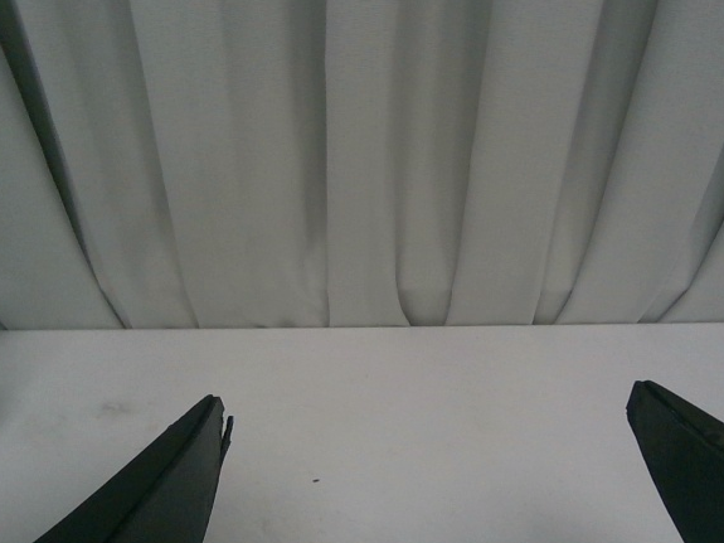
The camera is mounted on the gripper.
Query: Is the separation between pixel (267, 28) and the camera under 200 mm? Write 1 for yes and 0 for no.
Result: 0
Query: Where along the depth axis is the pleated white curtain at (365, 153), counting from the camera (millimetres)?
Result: Approx. 396 mm
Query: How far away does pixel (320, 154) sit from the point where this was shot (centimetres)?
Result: Approx. 41.7 cm
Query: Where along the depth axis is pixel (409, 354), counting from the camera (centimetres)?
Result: Approx. 50.6 cm
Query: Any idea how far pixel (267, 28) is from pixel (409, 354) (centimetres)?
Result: Approx. 31.7 cm
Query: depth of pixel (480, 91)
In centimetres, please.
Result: Approx. 37.0 cm
